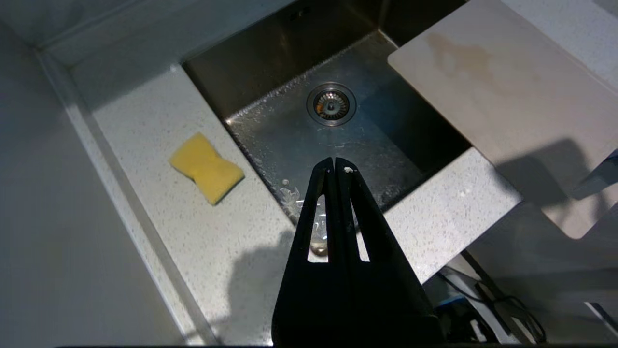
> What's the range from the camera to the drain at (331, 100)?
29.0 inches
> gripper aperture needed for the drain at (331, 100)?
4.5 inches
